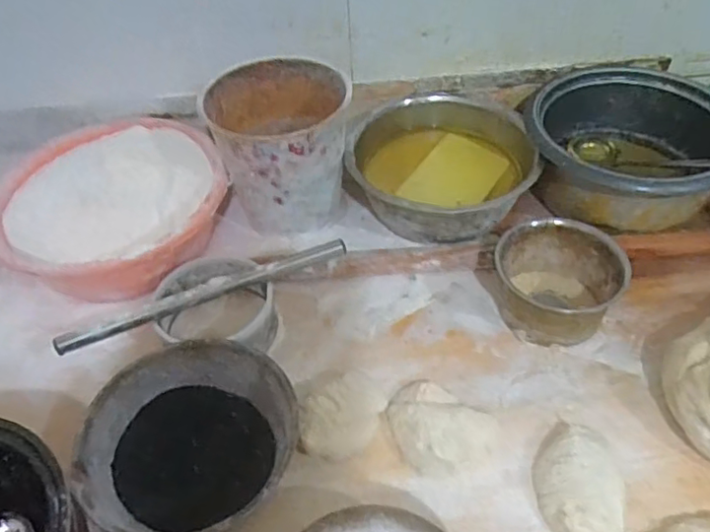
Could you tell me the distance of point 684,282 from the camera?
732 mm

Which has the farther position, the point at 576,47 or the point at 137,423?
the point at 576,47

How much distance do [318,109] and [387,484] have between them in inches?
18.38

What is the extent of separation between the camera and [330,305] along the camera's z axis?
714 mm

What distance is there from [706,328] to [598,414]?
0.13m

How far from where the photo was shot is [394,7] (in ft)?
2.50

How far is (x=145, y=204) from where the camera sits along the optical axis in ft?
2.62

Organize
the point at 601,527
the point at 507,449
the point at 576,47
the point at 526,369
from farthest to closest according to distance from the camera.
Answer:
the point at 576,47, the point at 526,369, the point at 507,449, the point at 601,527

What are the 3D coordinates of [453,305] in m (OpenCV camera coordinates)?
(0.114, 0.046, 0.707)

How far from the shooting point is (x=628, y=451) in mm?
576

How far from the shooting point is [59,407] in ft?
2.14

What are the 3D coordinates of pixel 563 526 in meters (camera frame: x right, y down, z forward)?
(0.180, 0.225, 0.523)

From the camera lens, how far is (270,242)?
79.2 centimetres

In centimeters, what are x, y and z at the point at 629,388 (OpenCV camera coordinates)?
(28.3, 12.7, 62.5)

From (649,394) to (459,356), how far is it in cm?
19.6

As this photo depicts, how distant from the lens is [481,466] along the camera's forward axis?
0.56 m

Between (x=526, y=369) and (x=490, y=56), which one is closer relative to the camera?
(x=526, y=369)

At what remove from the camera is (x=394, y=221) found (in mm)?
740

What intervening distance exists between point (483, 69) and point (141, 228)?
50.0 centimetres

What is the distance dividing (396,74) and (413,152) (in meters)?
0.11

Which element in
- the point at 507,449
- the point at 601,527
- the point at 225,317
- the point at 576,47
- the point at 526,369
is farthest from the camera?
the point at 576,47

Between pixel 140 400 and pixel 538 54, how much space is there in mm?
658

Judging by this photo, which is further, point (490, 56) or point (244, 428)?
point (490, 56)
